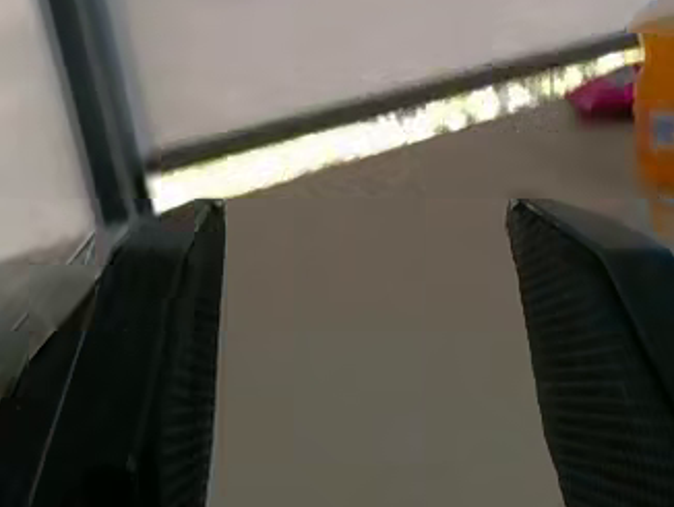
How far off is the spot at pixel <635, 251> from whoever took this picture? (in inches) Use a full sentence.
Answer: From where the picture was taken, the spot at pixel <635, 251> is about 3.1in away.
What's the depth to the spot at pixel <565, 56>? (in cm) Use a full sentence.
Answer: The camera sees the spot at pixel <565, 56> at a depth of 94.2cm.
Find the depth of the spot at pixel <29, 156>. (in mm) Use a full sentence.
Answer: In this image, the depth of the spot at pixel <29, 156> is roughly 761mm.
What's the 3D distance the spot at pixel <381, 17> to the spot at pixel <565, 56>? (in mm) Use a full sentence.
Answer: The 3D distance between the spot at pixel <381, 17> and the spot at pixel <565, 56> comes to 238mm.
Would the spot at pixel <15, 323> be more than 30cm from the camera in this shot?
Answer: Yep
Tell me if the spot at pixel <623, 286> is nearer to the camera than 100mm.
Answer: Yep
